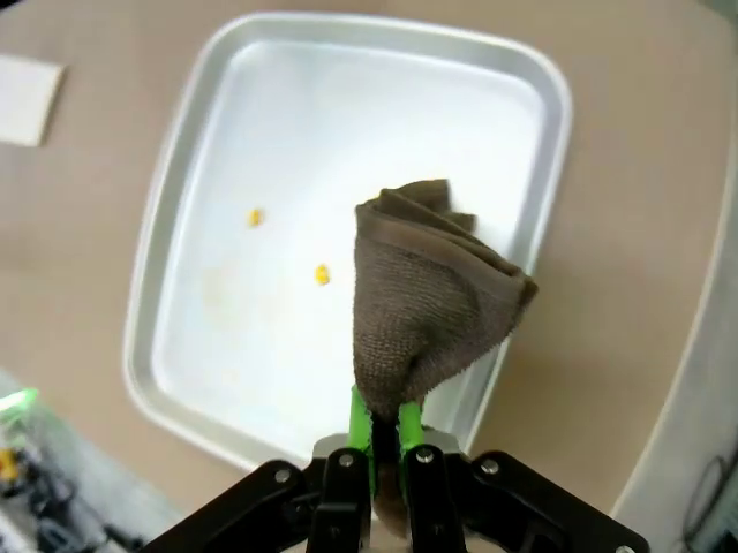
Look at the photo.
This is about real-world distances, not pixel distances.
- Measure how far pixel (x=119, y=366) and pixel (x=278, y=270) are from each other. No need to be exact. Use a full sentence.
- distance from pixel (x=119, y=366) to pixel (x=278, y=270) is roughly 22 cm
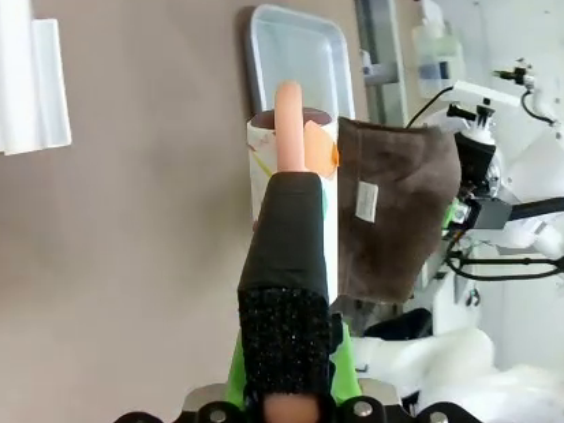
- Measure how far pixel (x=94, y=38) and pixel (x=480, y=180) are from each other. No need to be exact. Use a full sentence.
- distance from pixel (x=94, y=38) to pixel (x=480, y=180) is roughly 42 cm
